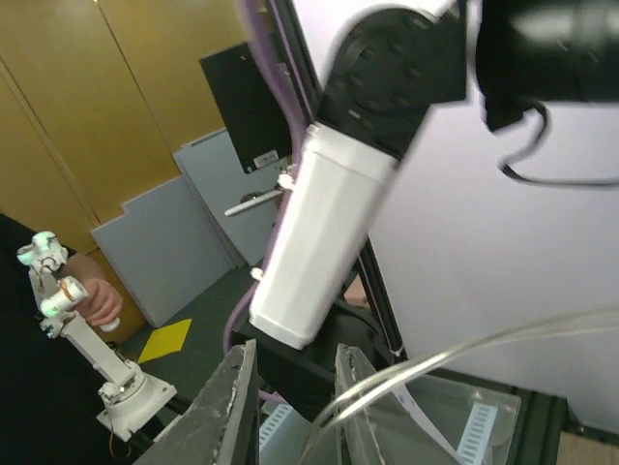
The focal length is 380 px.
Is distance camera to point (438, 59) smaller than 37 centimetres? Yes
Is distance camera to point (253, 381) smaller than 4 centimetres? No
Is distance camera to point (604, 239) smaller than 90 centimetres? Yes
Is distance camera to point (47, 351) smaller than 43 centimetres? No
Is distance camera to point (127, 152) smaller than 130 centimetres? No
